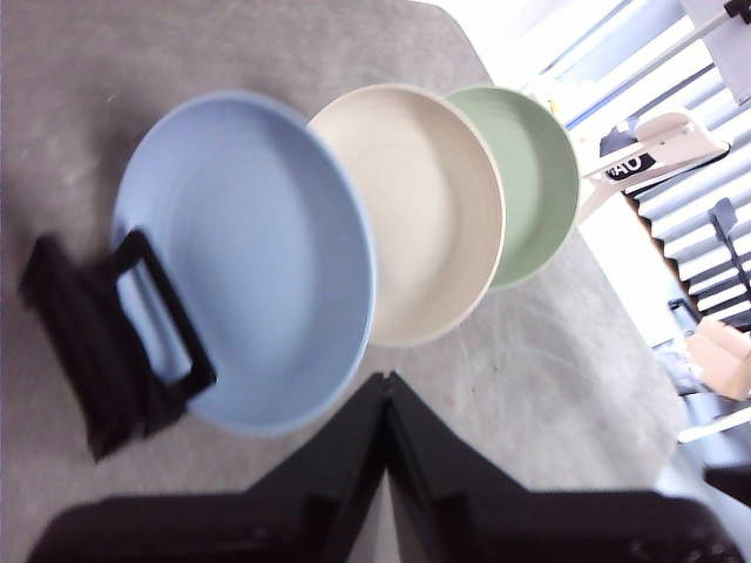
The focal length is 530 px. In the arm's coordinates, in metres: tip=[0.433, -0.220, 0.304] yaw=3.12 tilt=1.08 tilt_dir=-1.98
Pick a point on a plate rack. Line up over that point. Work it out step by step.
Plate rack: at (107, 345)
Going straight down, the gripper lands at: (108, 553)
Error right in the picture ≈ -0.039 m
Error up in the picture ≈ 0.111 m
Picture right, in the arm's axes = (cos(yaw), sin(yaw)) = (cos(3.12), sin(3.12)) = (-1.000, 0.022)
Picture up, in the arm's axes = (-sin(yaw), cos(yaw)) = (-0.022, -1.000)
Move = error right × picture right + error up × picture up = -0.039 × (-1.000, 0.022) + 0.111 × (-0.022, -1.000) = (0.037, -0.112) m
Target = tip + move = (0.433, -0.220) + (0.037, -0.112) = (0.470, -0.332) m
Distance to move = √(0.037² + (-0.112)²) = 0.118 m
Lined up before the move (within 0.02 m)? 0.118 ≥ 0.02, so no
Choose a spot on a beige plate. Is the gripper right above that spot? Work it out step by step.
Beige plate: at (440, 235)
Going straight down, the gripper lands at: (108, 553)
Error right in the picture ≈ 0.153 m
Error up in the picture ≈ 0.219 m
Picture right, in the arm's axes = (cos(yaw), sin(yaw)) = (cos(3.12), sin(3.12)) = (-1.000, 0.022)
Picture up, in the arm's axes = (-sin(yaw), cos(yaw)) = (-0.022, -1.000)
Move = error right × picture right + error up × picture up = 0.153 × (-1.000, 0.022) + 0.219 × (-0.022, -1.000) = (-0.158, -0.216) m
Target = tip + move = (0.433, -0.220) + (-0.158, -0.216) = (0.275, -0.436) m
Distance to move = √((-0.158)² + (-0.216)²) = 0.268 m
Lined up (within 0.02 m)? 0.268 ≥ 0.02, so no
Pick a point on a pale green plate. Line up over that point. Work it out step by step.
Pale green plate: at (534, 176)
Going straight down, the gripper lands at: (108, 553)
Error right in the picture ≈ 0.262 m
Error up in the picture ≈ 0.330 m
Picture right, in the arm's axes = (cos(yaw), sin(yaw)) = (cos(3.12), sin(3.12)) = (-1.000, 0.022)
Picture up, in the arm's axes = (-sin(yaw), cos(yaw)) = (-0.022, -1.000)
Move = error right × picture right + error up × picture up = 0.262 × (-1.000, 0.022) + 0.330 × (-0.022, -1.000) = (-0.269, -0.324) m
Target = tip + move = (0.433, -0.220) + (-0.269, -0.324) = (0.164, -0.544) m
Distance to move = √((-0.269)² + (-0.324)²) = 0.421 m
Lined up before the move (within 0.02 m)? 0.421 ≥ 0.02, so no
